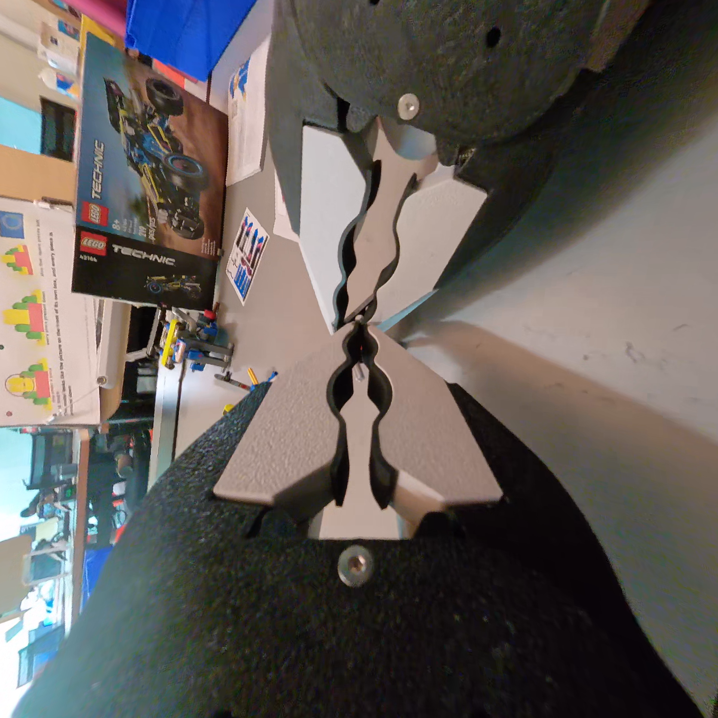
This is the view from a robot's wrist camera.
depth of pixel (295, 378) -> 9.9cm, roughly.
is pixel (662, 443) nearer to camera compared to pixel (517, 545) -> Nope.
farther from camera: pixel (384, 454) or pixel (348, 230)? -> Pixel (348, 230) is the farther one.
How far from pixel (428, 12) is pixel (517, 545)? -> 11.8cm
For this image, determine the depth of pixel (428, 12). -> It's 7.1cm away.
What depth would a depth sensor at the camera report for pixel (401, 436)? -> Estimated at 7.8cm.
